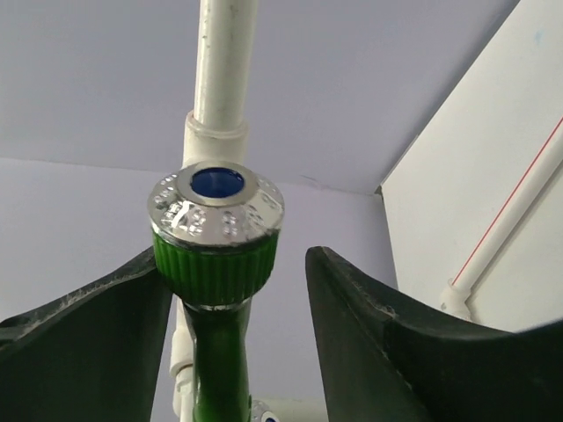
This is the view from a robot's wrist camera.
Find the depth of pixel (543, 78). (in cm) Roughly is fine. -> Its depth is about 48 cm.
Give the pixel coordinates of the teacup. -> The camera can't see the teacup from here.
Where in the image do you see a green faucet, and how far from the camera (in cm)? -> (215, 265), 9 cm
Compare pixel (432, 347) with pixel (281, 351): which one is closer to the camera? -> Pixel (432, 347) is in front.
